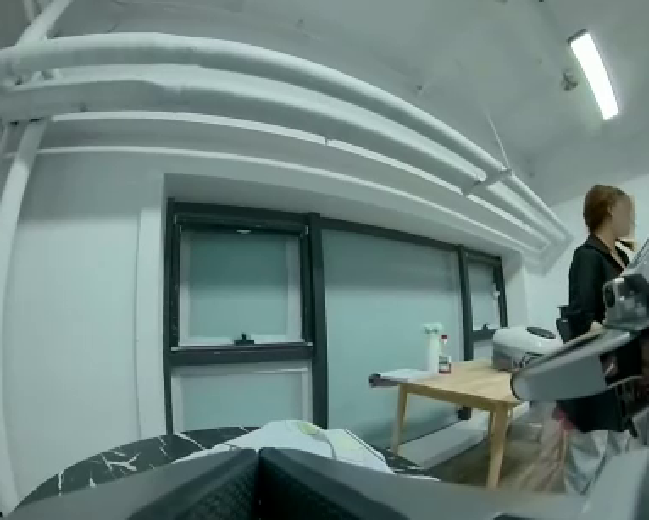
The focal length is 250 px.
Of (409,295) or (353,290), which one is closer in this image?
(353,290)

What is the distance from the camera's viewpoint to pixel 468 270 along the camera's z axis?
2.62 metres

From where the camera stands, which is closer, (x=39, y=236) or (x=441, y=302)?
(x=39, y=236)

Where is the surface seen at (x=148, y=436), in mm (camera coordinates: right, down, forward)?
(-688, 700, 701)

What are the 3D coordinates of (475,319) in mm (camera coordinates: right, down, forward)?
(1559, 537, 2509)

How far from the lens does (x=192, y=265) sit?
1317mm

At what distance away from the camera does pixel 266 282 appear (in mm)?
1523

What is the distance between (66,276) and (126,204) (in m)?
0.42

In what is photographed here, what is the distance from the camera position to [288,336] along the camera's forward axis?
1.50 metres

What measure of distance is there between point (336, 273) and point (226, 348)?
87.7cm

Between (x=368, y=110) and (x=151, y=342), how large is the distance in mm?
1394

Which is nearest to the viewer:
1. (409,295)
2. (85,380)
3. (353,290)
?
(85,380)

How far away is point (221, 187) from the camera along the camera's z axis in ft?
4.20

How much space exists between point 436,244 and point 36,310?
279.6cm

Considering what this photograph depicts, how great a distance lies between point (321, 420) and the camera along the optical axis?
1.36 metres

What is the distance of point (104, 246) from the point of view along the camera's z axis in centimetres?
84.3

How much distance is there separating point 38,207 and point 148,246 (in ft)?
1.96

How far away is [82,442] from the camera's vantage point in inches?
21.52

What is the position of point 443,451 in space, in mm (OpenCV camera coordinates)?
(943, 1307, 1521)

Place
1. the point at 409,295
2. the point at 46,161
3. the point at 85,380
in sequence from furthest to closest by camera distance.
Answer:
the point at 409,295 → the point at 46,161 → the point at 85,380

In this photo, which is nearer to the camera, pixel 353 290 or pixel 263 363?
pixel 263 363

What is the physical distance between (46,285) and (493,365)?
2.33 meters

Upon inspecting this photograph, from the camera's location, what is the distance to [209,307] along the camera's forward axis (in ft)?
4.28
